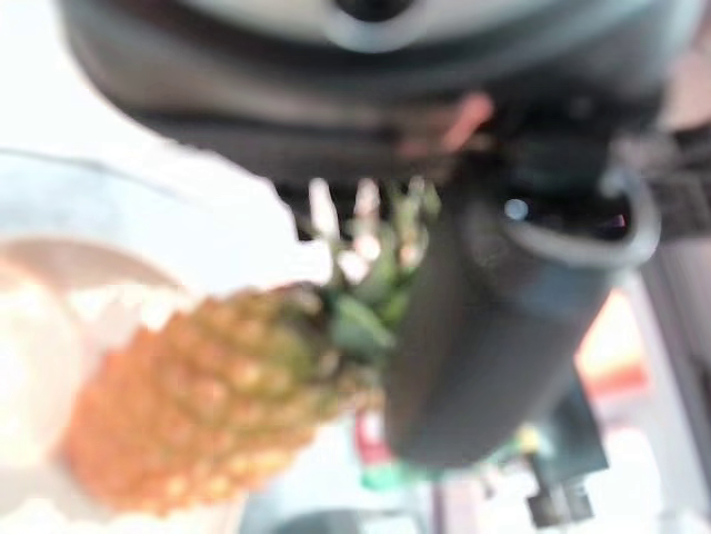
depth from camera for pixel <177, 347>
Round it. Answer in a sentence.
From the lens, pixel <177, 347> is about 5 inches away.
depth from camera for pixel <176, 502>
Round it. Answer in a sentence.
From the lens, pixel <176, 502> is about 5 inches away.
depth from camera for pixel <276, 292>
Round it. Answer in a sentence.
From the lens, pixel <276, 292> is about 5 inches away.
